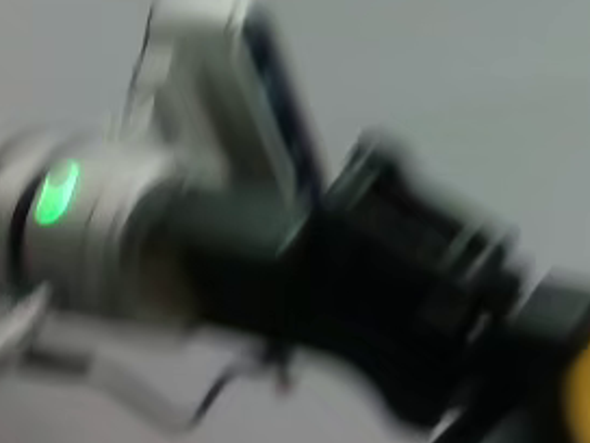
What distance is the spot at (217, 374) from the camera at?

approx. 680 mm

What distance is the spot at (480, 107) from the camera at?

approx. 773 mm

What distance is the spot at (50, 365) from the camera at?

approx. 630 mm

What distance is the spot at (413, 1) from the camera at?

approx. 745 mm

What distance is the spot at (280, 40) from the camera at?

approx. 696 mm

